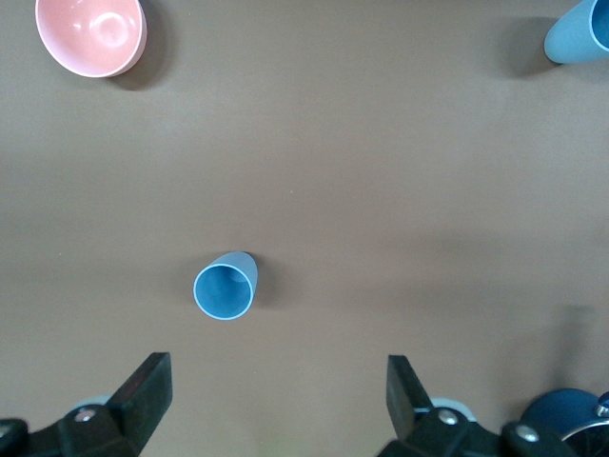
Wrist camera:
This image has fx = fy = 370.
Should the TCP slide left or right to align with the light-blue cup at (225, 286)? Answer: left
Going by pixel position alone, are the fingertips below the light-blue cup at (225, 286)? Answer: yes
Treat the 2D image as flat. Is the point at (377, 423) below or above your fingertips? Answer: below
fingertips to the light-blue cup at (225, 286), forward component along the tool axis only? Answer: about 0.389 meters
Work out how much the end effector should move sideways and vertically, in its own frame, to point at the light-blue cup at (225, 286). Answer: left 0.109 meters; down 0.070 meters
